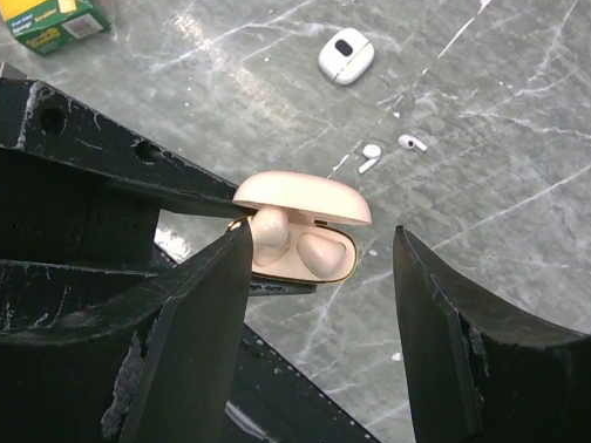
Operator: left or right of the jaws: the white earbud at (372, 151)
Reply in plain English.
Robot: Relative to the gripper, the white earbud at (372, 151) is on the right.
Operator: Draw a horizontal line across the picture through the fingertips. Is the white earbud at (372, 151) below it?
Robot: No.
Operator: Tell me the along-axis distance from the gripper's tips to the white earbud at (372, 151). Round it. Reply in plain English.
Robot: Projected onto the approach axis, the distance from the fingertips to the white earbud at (372, 151) comes to 24 cm.
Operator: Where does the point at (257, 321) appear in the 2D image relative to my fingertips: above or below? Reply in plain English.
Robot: The point at (257, 321) appears below the fingertips in the 2D image.
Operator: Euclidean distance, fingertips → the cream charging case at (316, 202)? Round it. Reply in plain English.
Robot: The gap between the jaw tips and the cream charging case at (316, 202) is about 2 cm.
